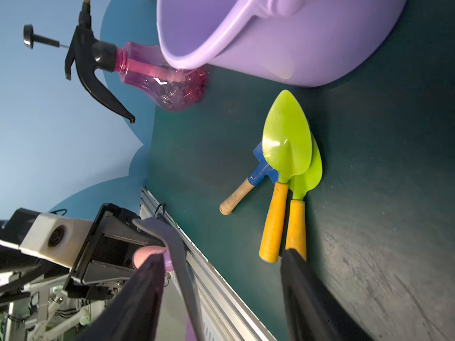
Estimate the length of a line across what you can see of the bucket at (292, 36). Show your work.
Physical span ≈ 22.6 cm
Edges: (159, 37), (385, 37)
Span in pixels = 385 - 159 = 226 px
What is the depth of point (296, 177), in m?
0.26
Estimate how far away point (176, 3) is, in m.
0.23
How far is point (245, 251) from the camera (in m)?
0.33
